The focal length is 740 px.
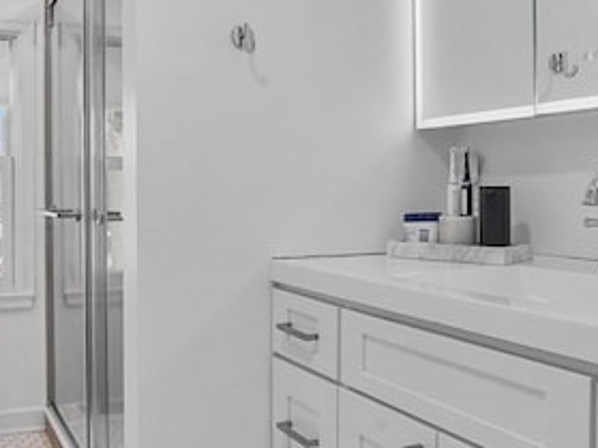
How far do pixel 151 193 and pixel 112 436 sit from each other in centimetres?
98

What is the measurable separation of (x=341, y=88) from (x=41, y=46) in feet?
6.07

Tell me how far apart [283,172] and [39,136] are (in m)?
1.80

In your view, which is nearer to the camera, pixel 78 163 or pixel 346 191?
pixel 346 191

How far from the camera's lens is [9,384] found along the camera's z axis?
3239 mm

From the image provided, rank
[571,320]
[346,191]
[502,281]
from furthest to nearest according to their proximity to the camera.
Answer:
[346,191], [502,281], [571,320]

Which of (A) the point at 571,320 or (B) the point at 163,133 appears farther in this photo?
(B) the point at 163,133

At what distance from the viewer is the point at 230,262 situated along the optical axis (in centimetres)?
178

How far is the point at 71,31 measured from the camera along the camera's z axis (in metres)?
2.76

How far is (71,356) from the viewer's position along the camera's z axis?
9.40 ft

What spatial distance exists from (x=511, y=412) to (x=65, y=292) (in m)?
2.16

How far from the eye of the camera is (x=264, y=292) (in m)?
1.82

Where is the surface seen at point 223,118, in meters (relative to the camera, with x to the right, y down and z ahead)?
(-0.18, -0.25, 1.76)

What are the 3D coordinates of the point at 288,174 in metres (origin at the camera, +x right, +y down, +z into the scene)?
(-0.03, -0.12, 1.84)

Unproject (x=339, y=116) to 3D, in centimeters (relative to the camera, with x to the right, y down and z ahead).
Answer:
(10, -28, 191)

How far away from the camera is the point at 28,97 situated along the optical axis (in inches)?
126

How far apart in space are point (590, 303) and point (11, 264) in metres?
2.60

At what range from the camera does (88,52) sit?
2501mm

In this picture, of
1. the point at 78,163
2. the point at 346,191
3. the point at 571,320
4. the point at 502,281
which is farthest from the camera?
the point at 78,163

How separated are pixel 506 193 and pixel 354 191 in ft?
1.20

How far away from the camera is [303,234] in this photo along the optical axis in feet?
6.13

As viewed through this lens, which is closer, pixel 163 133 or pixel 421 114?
pixel 163 133

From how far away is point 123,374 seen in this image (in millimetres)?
1992
